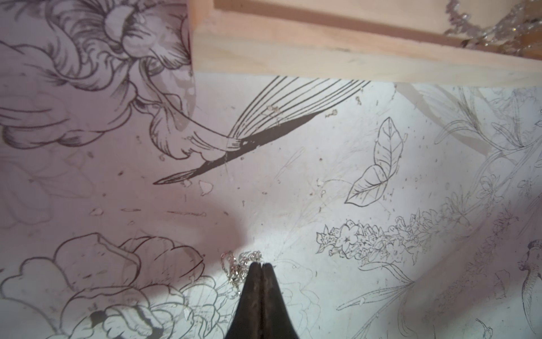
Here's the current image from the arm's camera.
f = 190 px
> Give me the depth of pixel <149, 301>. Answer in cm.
9.7
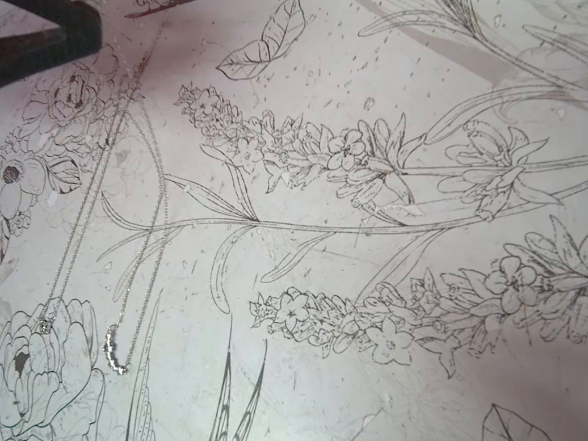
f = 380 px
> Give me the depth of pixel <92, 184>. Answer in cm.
28.8
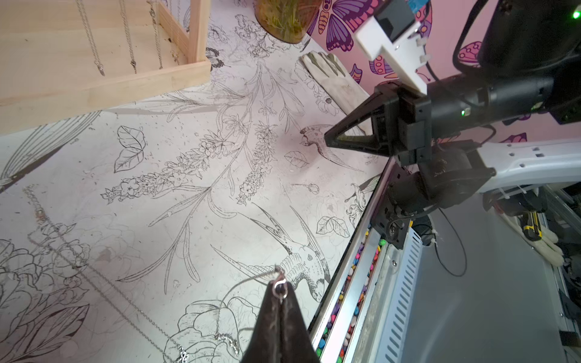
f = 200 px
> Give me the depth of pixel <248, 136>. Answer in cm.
35.3
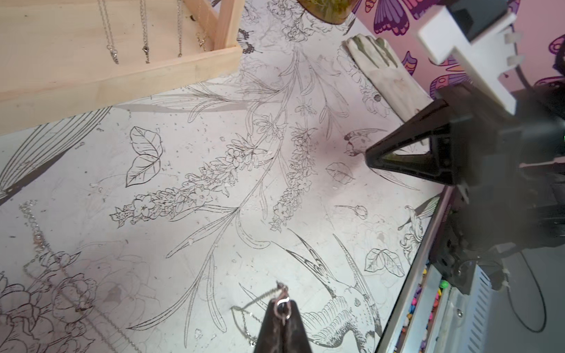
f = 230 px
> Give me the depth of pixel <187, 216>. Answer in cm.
23.7
